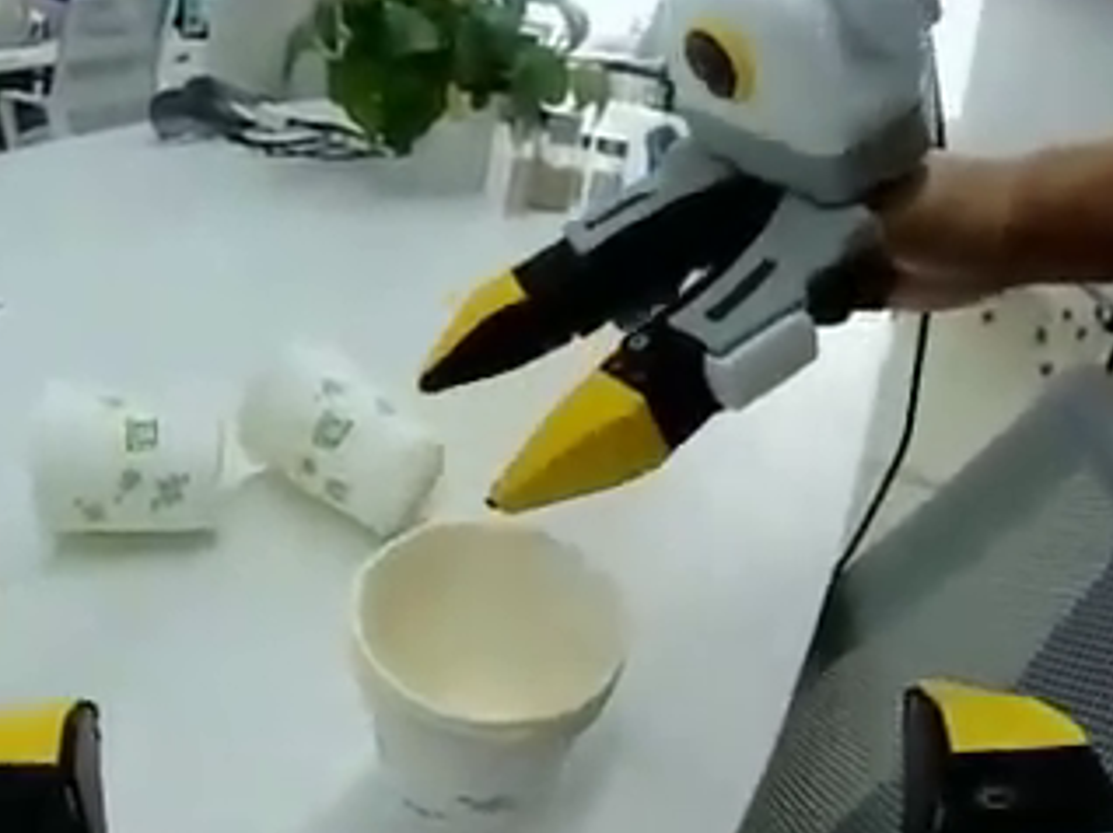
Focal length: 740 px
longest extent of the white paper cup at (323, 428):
0.099 m
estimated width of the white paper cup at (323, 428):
0.058 m
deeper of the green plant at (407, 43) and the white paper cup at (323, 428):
the green plant
